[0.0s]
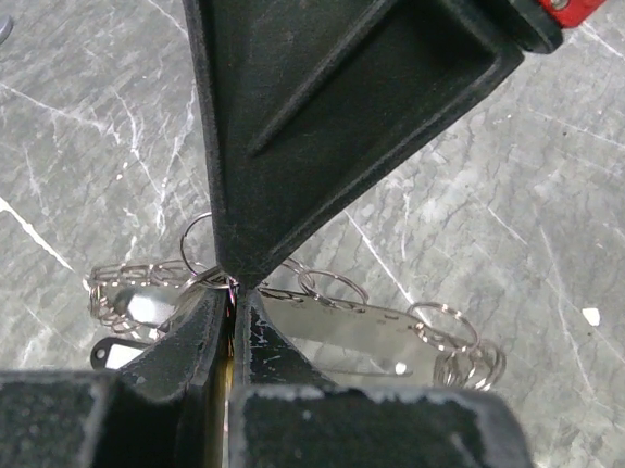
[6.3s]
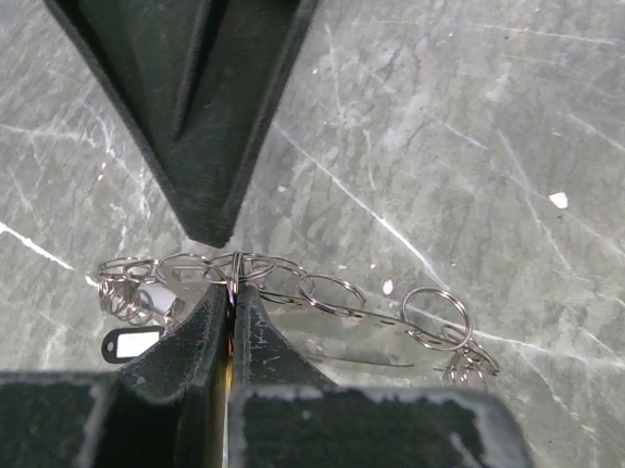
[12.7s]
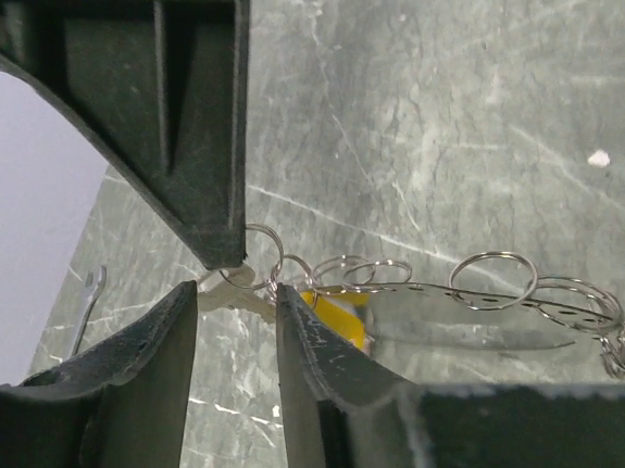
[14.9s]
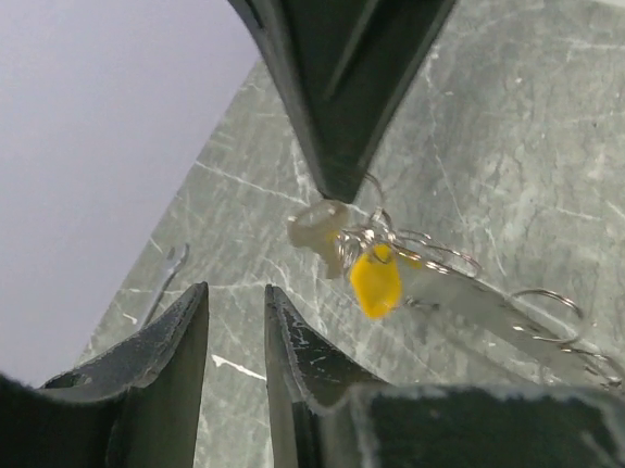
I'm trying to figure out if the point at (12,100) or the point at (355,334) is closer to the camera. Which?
The point at (355,334), by the look of it.
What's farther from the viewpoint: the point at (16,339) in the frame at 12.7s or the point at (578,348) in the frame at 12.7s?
The more distant is the point at (16,339) in the frame at 12.7s.
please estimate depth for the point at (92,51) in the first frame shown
It's 386 millimetres away.
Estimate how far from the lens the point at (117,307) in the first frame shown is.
The point at (117,307) in the first frame shown sits about 278 millimetres away.
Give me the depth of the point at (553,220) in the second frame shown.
Roughly 274 millimetres.
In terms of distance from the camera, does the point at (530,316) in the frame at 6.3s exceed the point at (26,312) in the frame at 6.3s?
no
